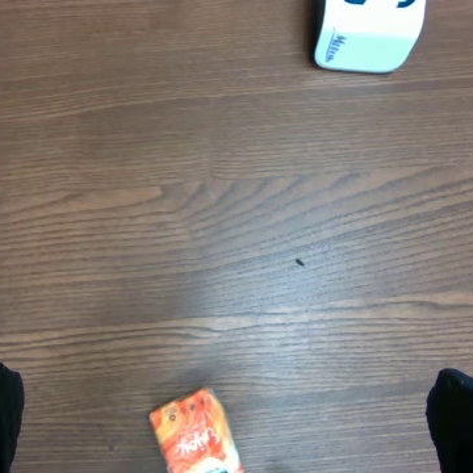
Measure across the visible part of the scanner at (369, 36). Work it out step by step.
True size ≈ 9.3 cm
Edges: (314, 36), (418, 36)
Apparent size = 418 − 314 = 104 px
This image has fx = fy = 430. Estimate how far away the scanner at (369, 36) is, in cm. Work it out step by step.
Distance from the camera = focal length × true size / apparent size = 430 × 9.3 / 104 = 38.5 cm
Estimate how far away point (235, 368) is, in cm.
35.9
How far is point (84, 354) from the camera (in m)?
0.36
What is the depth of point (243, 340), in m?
0.36
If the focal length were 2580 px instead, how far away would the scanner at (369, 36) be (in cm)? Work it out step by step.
Distance from the camera = focal length × true size / apparent size = 2580 × 9.3 / 104 = 230.7 cm
